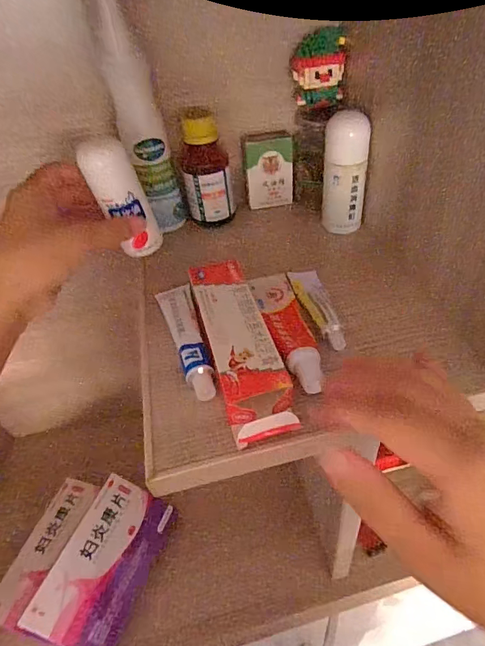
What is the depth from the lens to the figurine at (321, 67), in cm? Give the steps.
Edge pixels: (317, 27), (317, 109)
Actual size across the line of sight ≈ 7.3 cm
Size in the image = 109 − 27 = 82 px
Focal length ≈ 410 px
Distance from the camera = focal length × actual size / size in the image = 410 × 7.3 / 82 = 36.5 cm
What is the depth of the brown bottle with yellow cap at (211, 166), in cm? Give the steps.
Edge pixels: (196, 107), (213, 226)
Actual size across the line of sight ≈ 11.5 cm
Size in the image = √((213 − 196)² + (226 − 107)²) = 120 px
Distance from the camera = focal length × actual size / size in the image = 410 × 11.5 / 120 = 39.3 cm
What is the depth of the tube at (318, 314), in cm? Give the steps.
Edge pixels: (299, 272), (341, 351)
Actual size across the line of sight ≈ 6.9 cm
Size in the image = √((341 − 299)² + (351 − 272)²) = 89 px
Distance from the camera = focal length × actual size / size in the image = 410 × 6.9 / 89 = 31.8 cm
